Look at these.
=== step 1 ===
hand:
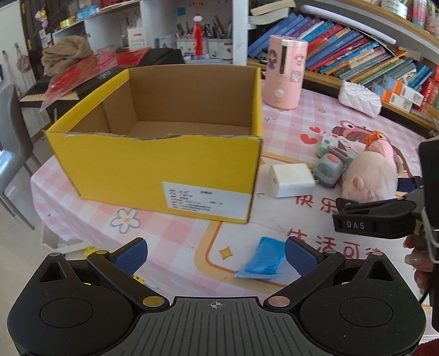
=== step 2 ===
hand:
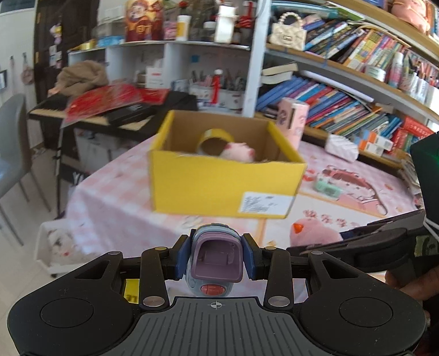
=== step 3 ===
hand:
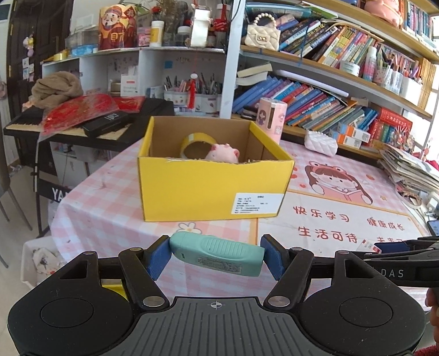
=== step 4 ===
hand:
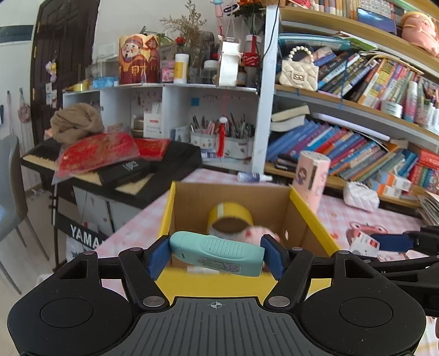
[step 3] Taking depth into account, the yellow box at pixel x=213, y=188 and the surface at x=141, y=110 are five hundred seventy-three millimetres apart.
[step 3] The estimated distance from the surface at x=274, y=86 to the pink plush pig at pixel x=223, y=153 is five hundred fifty-five millimetres.
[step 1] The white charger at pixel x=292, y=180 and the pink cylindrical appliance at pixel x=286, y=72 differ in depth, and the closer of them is the white charger.
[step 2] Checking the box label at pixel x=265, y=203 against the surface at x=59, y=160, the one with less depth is the box label at pixel x=265, y=203.
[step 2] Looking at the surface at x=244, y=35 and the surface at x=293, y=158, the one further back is the surface at x=244, y=35.
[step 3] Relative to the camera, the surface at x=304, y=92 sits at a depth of seven hundred sixty millimetres.
